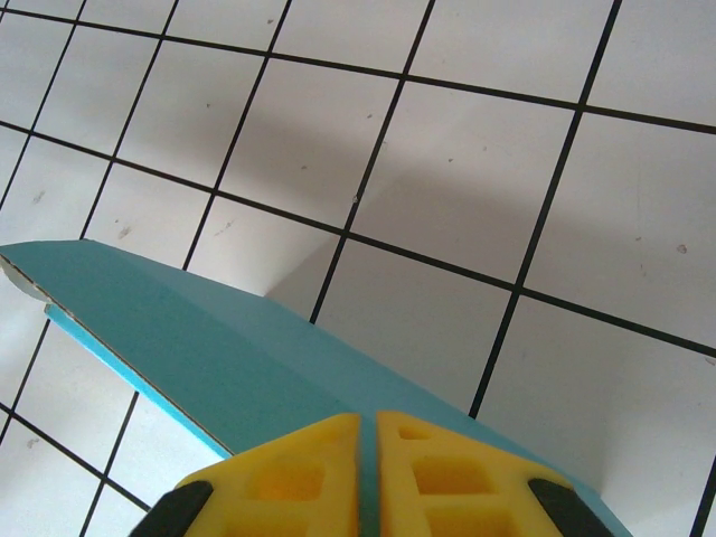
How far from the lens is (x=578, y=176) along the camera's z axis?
0.222 meters

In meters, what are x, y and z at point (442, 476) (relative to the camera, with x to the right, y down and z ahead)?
(0.014, 0.033, 0.072)

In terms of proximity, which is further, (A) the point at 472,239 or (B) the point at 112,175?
(B) the point at 112,175

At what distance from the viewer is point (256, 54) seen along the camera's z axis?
0.987 feet

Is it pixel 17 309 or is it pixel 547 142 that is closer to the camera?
pixel 547 142

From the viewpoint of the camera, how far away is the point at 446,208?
0.241 m

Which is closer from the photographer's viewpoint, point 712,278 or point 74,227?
point 712,278

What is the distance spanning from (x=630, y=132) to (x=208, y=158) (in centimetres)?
25.1

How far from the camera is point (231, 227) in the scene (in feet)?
0.934

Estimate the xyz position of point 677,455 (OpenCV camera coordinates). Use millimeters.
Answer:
(139, 80, 191)

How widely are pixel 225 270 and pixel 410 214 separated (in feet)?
0.401

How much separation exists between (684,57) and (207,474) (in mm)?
272

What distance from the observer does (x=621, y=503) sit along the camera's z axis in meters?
0.194

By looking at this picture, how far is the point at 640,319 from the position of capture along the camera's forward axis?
0.667 feet

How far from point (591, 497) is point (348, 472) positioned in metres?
0.177

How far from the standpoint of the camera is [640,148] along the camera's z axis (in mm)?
215

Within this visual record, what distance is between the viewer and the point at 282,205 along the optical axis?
0.275 m
